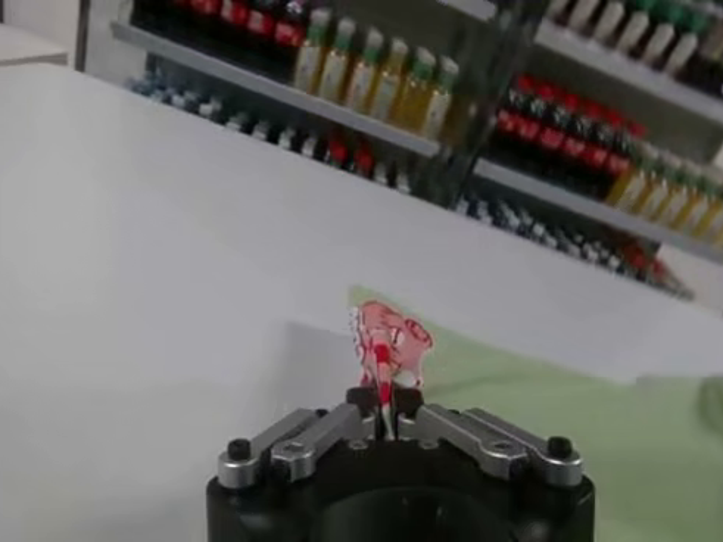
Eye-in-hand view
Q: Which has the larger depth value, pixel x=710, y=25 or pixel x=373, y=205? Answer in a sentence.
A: Pixel x=710, y=25, it's more distant.
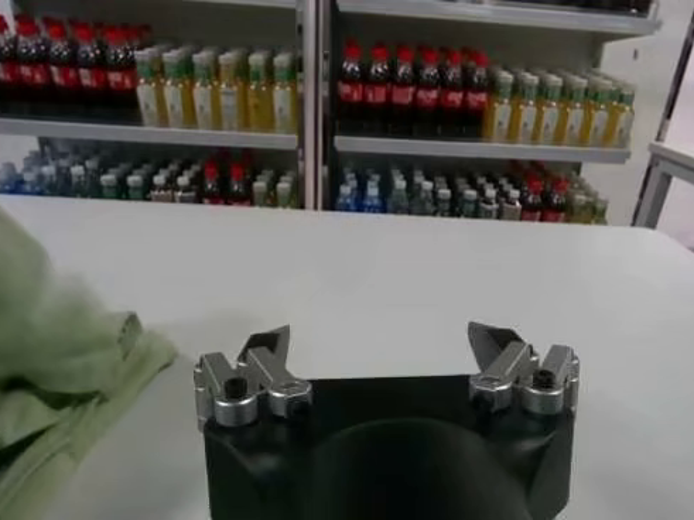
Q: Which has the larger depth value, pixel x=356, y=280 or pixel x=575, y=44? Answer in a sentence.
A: Pixel x=575, y=44, it's more distant.
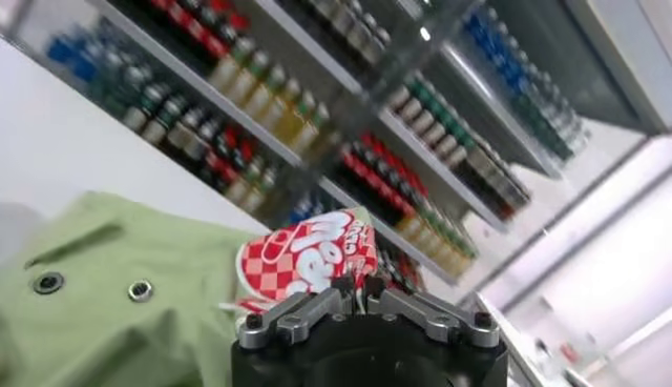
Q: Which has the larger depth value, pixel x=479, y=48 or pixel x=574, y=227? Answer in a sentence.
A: Pixel x=574, y=227, it's more distant.
